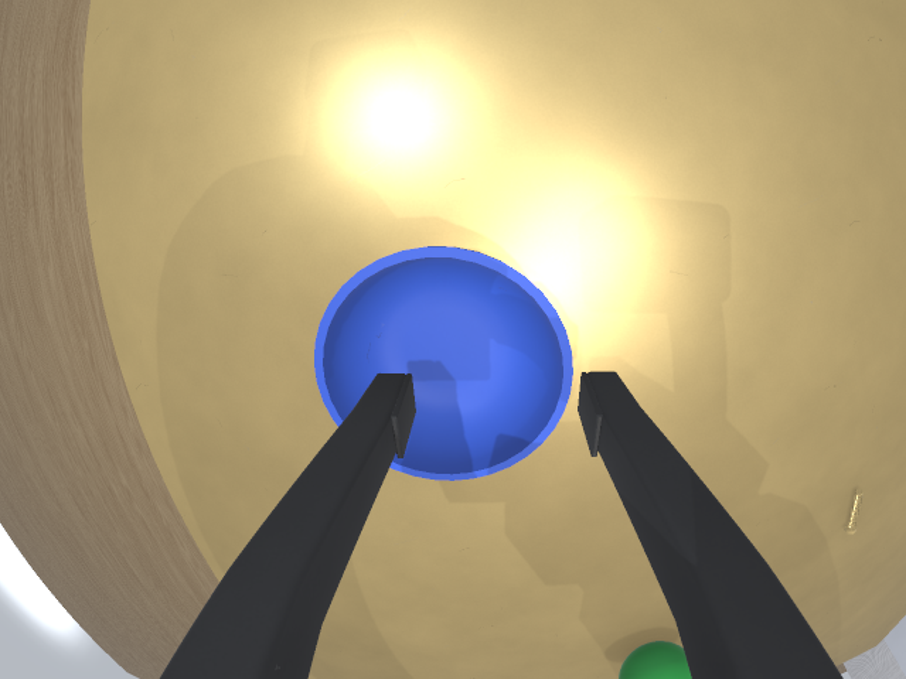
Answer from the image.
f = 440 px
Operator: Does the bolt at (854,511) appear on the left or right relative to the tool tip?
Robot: Right
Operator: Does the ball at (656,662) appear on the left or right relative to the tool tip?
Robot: Right
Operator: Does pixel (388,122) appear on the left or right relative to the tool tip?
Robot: Left
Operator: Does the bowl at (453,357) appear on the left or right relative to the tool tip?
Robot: Left
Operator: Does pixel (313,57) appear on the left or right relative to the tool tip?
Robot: Left
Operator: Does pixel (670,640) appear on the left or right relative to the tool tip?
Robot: Right
